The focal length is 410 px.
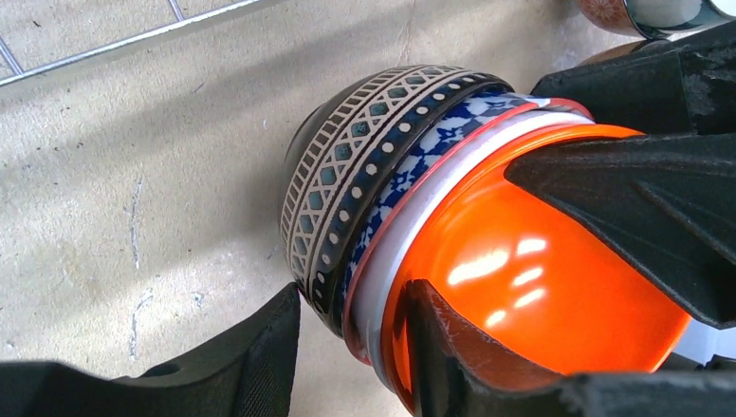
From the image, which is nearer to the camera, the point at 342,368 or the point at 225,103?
the point at 225,103

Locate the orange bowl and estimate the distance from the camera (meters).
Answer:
(543, 273), 0.167 meters

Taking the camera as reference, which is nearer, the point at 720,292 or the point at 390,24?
the point at 720,292

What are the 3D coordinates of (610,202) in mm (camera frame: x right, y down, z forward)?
(73, -2, 120)

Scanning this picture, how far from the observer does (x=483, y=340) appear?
8.9cm

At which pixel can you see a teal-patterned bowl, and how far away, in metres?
[340, 168], 0.128 metres

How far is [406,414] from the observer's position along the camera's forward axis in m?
0.267

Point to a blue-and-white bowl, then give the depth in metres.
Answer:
(421, 163), 0.117 metres

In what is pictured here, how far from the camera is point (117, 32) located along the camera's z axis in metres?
0.145

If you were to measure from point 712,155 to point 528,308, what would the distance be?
0.093m

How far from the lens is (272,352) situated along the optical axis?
0.328 feet

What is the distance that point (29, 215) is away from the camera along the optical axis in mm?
142

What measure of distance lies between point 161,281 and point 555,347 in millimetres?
166

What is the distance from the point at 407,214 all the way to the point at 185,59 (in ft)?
0.356

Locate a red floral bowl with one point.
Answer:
(613,5)

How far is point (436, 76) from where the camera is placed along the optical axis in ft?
0.443

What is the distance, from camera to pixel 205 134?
167 millimetres

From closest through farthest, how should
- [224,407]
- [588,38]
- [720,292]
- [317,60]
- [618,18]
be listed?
1. [224,407]
2. [720,292]
3. [317,60]
4. [618,18]
5. [588,38]

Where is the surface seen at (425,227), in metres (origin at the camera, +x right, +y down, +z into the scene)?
(0.016, 0.005, 0.116)

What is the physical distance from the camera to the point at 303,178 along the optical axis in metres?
0.139

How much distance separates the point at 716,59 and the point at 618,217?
2.00 inches
